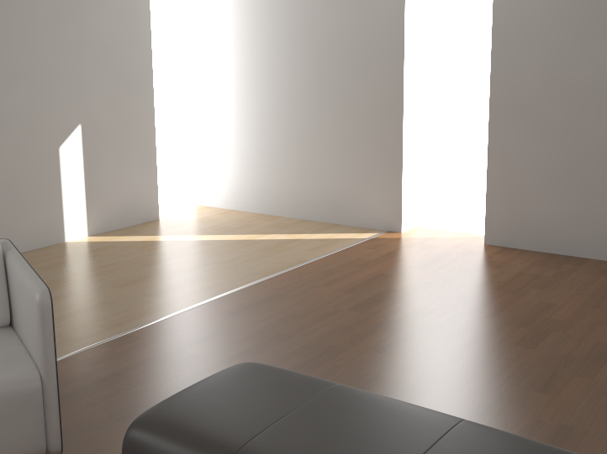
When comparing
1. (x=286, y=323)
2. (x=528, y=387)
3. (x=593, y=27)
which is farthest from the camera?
(x=593, y=27)

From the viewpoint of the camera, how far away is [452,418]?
228cm

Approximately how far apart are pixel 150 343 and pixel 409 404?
1792 millimetres

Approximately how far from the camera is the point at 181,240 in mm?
5969

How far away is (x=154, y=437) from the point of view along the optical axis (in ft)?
7.29

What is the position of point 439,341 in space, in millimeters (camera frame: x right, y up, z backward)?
(680, -577, -3813)

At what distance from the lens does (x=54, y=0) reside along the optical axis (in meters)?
5.56

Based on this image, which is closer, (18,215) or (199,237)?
(18,215)

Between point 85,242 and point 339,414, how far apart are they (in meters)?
4.09

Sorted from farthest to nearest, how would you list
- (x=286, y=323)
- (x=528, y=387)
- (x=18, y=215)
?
1. (x=18, y=215)
2. (x=286, y=323)
3. (x=528, y=387)

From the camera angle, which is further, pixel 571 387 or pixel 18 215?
pixel 18 215

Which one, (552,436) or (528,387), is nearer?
(552,436)

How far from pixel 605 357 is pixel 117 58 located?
441 centimetres

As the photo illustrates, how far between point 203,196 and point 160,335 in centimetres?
359

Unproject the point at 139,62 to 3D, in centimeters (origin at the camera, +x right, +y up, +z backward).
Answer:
(-142, 143, -636)

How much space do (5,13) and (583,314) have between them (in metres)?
4.33

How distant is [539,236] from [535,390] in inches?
97.3

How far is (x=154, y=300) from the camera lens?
446cm

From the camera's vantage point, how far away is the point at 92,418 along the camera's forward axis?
2999 millimetres

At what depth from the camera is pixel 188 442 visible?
2.16 m

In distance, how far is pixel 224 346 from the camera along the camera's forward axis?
148 inches

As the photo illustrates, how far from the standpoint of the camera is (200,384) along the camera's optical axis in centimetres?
251

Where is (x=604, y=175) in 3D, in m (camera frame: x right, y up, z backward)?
(2.06, 0.35, -5.21)
